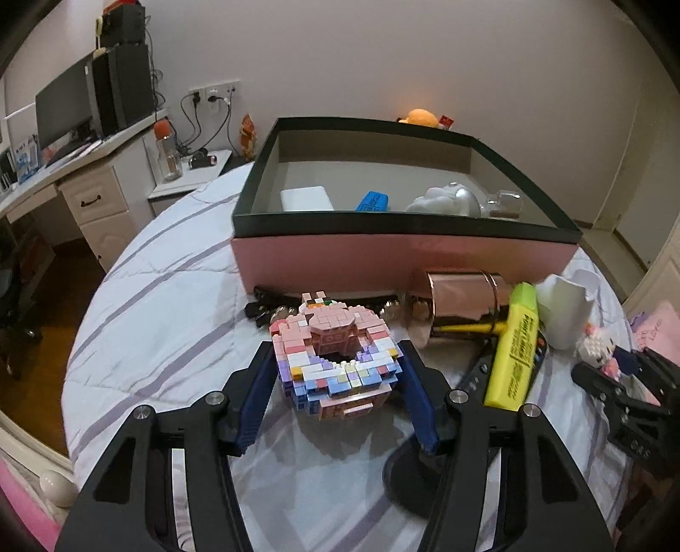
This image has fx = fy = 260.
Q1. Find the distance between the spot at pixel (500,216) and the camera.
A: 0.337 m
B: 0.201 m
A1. B

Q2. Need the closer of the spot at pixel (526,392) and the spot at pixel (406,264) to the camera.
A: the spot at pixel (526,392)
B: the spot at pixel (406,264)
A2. A

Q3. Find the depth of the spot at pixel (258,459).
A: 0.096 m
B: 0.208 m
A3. A

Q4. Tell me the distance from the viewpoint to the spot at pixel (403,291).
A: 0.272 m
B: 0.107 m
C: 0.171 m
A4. C

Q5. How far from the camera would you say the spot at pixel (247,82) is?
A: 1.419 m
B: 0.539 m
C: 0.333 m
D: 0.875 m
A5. D

